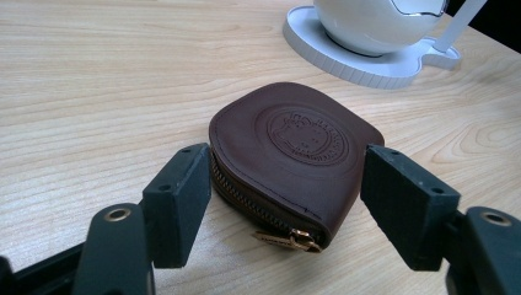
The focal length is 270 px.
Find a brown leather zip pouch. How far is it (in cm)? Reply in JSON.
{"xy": [290, 139], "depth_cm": 14.7}
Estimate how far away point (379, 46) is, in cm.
26.8
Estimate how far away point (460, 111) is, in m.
0.285
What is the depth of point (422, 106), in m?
0.272
